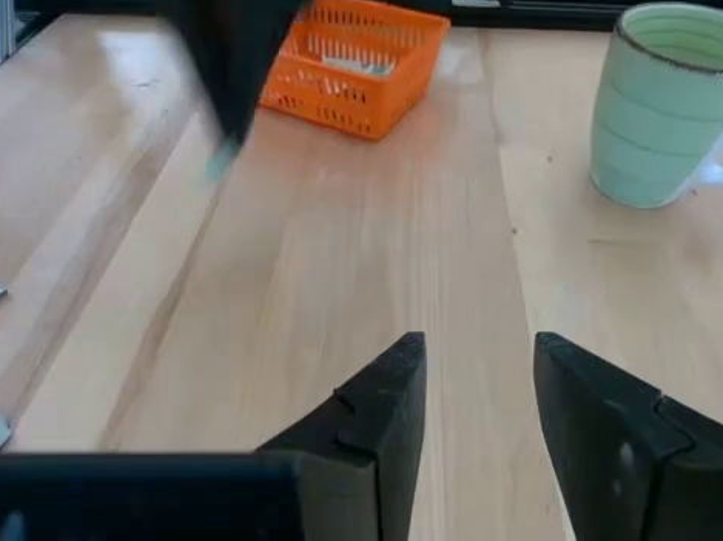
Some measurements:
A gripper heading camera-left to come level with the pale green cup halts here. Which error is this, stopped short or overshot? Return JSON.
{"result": "overshot"}
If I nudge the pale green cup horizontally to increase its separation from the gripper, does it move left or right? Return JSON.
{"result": "right"}
